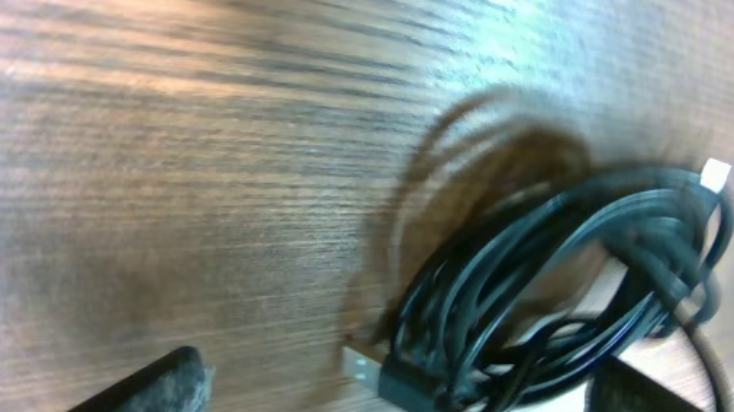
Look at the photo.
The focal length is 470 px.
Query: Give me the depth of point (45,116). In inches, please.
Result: 2.9 in
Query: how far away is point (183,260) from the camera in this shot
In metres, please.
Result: 0.097 m
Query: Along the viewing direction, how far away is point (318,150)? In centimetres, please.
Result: 9.6 cm
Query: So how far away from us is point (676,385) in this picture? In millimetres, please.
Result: 317 mm
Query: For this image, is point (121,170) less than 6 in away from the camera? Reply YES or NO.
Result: YES
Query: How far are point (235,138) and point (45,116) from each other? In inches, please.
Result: 1.1 in
